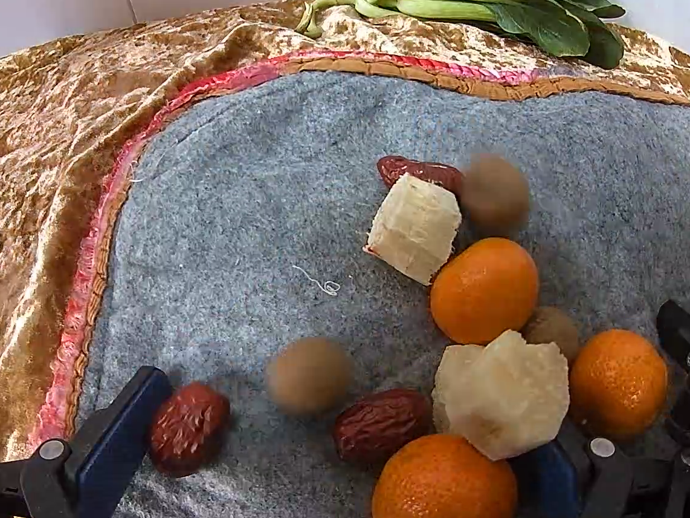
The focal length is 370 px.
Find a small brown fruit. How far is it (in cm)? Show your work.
Pixel: (309, 377)
Edges: (266, 379), (352, 372)
Apparent size = √((352 - 266)² + (379 - 372)²) = 86 px
Physical size ≈ 2.2 cm
Depth = focal length · physical size / apparent size = 370 · 2.2 / 86 = 9.5 cm
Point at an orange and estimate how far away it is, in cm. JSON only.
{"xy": [443, 503], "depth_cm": 6.3}
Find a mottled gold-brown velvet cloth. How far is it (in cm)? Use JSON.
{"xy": [17, 147], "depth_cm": 16.6}
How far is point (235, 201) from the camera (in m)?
0.12
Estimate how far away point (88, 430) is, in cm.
7.0
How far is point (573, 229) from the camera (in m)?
0.12
